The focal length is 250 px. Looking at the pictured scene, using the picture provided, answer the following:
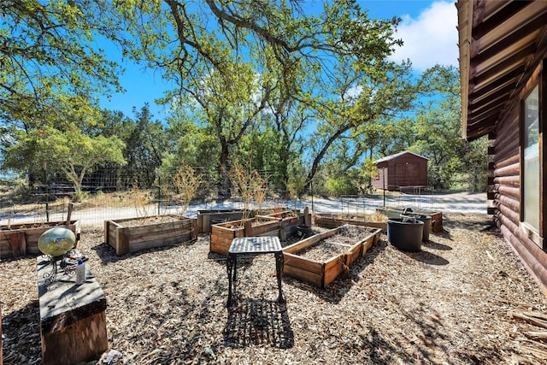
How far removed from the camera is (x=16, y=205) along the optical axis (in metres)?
10.7

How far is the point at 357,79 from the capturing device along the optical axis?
1114 centimetres

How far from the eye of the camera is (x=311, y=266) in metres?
2.91

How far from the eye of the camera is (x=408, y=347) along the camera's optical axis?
1946mm

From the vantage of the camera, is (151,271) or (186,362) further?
(151,271)

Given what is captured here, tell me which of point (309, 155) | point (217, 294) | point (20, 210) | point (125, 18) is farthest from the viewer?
point (309, 155)

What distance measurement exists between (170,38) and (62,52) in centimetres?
175

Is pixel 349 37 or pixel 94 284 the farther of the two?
pixel 349 37

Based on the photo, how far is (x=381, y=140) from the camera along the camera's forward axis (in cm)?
2244

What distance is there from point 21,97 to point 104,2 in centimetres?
227

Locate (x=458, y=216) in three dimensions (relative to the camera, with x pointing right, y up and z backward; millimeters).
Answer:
(5675, -1049, -7625)

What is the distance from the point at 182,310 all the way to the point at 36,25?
4.83 metres

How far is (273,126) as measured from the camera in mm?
15500

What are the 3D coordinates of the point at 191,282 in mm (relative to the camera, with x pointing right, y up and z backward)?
(-984, -1193, -2965)

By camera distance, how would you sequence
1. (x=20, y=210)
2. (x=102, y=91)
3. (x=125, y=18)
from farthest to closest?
(x=20, y=210), (x=102, y=91), (x=125, y=18)

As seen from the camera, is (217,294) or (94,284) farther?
(217,294)

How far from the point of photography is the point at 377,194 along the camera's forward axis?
647 inches

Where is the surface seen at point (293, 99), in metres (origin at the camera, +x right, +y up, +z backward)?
(0.36, 1.50, -4.50)

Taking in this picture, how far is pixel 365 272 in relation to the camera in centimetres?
332

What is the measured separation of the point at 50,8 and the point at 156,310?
4852mm

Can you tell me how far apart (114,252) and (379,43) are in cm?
510

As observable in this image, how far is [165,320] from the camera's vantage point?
2.19 meters

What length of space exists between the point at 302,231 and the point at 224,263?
82.2 inches
